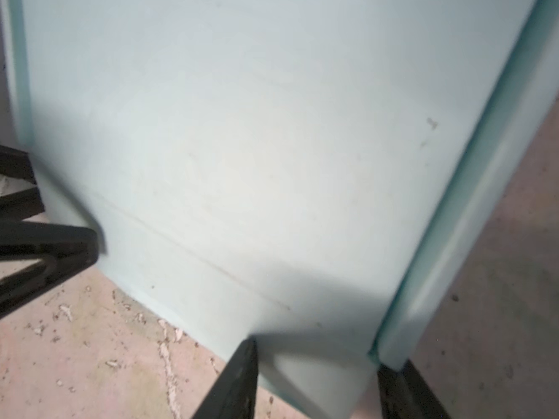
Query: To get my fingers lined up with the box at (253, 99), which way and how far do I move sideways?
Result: 13 mm left.
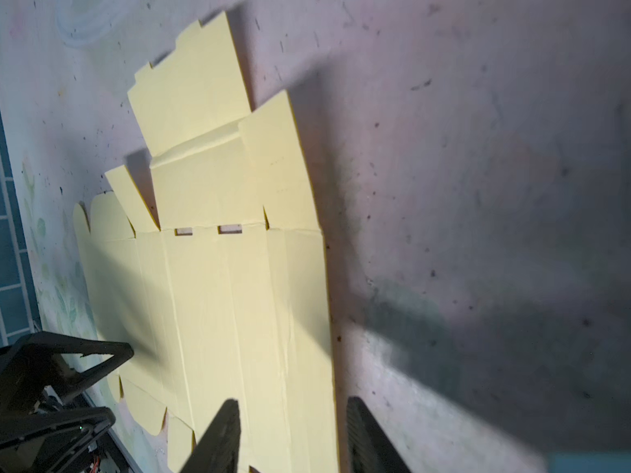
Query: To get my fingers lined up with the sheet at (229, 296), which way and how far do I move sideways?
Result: 32 mm left.
